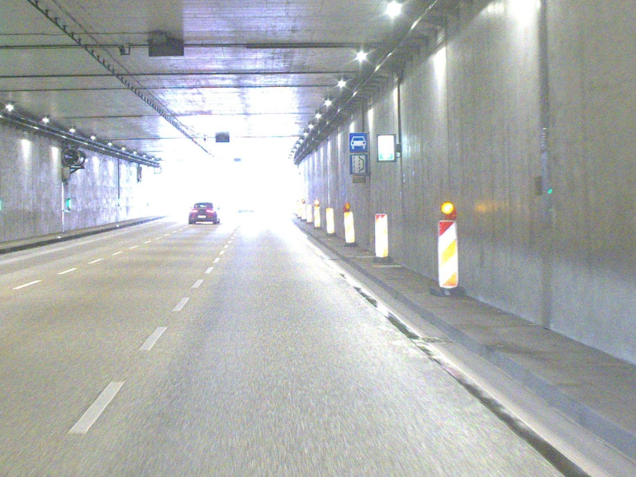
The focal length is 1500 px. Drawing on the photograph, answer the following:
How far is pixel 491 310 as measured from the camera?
1945cm

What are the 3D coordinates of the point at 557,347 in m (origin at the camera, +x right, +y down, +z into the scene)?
(2.34, 1.05, 14.75)

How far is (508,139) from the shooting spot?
67.4 ft

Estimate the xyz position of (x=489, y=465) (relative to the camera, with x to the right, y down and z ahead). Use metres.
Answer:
(1.01, 1.34, 8.95)

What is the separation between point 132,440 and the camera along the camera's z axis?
32.0 feet

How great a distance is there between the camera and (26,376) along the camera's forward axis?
44.1 ft

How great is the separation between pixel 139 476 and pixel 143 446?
1116 millimetres

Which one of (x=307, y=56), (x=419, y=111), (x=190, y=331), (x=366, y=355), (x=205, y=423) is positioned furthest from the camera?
(x=307, y=56)

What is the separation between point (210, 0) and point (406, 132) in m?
8.81

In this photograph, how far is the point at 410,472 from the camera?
8.78m

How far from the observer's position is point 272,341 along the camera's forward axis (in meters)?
16.9

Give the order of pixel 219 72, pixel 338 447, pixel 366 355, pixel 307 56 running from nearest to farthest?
pixel 338 447 < pixel 366 355 < pixel 307 56 < pixel 219 72

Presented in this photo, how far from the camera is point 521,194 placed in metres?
19.4

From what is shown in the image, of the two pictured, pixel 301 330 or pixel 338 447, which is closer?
pixel 338 447

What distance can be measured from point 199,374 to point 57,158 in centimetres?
5186

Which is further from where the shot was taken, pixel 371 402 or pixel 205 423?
pixel 371 402

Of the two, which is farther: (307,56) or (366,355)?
(307,56)

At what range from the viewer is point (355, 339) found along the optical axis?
57.0ft

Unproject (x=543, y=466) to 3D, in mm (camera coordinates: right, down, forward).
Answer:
(1348, 1351, 9021)

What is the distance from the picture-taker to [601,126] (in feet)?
47.7

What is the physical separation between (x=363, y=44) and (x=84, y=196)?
41.2 m

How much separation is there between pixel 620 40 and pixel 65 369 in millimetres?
5956

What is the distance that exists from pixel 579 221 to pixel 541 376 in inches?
127
